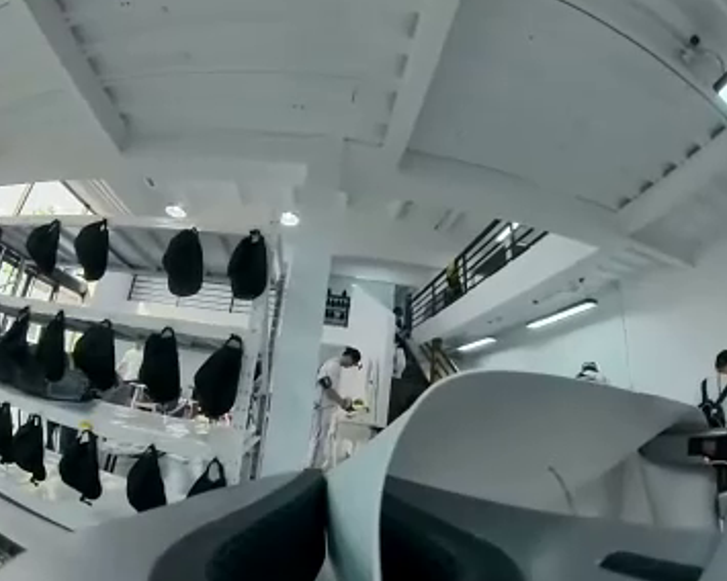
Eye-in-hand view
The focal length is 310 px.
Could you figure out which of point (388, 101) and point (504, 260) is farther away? Point (504, 260).
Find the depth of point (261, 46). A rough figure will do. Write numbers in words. One hundred thirty-five centimetres.
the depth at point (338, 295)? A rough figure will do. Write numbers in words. Eight hundred twenty centimetres.
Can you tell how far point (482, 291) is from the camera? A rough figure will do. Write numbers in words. Four hundred sixty-four centimetres.
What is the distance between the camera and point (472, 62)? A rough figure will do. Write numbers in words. One hundred forty-two centimetres.
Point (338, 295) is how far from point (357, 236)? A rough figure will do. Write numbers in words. One hundred sixty-five centimetres.
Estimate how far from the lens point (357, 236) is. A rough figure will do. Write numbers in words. Seven hundred sixty-six centimetres.
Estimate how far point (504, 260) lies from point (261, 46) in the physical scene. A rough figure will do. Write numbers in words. Four hundred nineteen centimetres.
